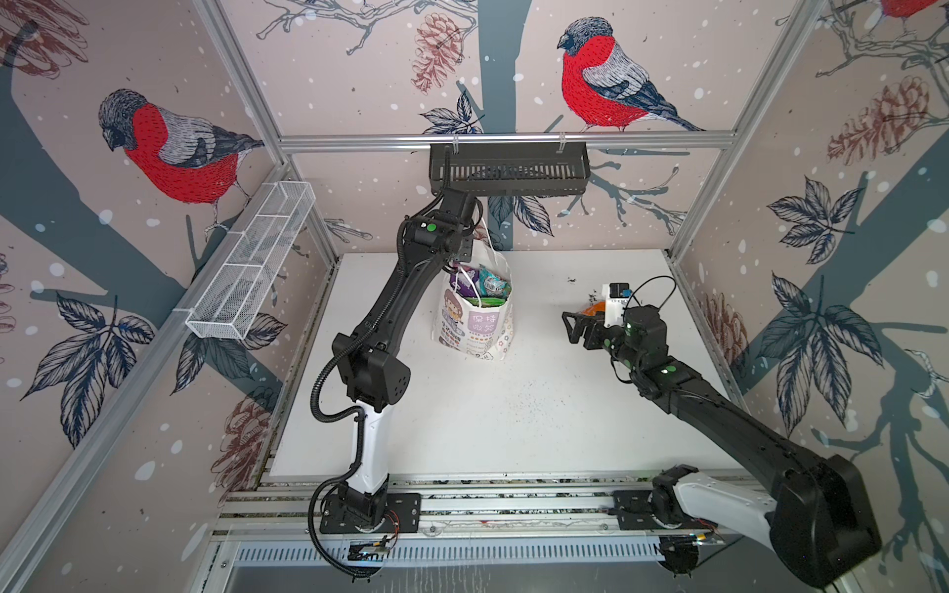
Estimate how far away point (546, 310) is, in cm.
106.0
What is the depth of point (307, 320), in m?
1.125
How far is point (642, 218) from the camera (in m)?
1.165
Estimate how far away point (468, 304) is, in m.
0.781
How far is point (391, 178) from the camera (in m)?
1.058
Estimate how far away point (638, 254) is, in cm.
122.2
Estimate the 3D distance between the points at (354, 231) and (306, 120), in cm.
37.6
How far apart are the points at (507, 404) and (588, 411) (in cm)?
20.1
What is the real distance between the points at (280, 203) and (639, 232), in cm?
108.6
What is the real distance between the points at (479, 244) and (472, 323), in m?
0.215
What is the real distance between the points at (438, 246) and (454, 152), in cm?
45.7
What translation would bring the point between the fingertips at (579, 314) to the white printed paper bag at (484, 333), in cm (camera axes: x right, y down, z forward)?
-22.1, 4.6, 1.4
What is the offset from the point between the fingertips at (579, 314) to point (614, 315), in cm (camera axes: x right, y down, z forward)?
4.4, -0.6, -10.2
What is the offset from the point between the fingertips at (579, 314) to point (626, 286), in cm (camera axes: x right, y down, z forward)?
6.7, -6.4, -10.9
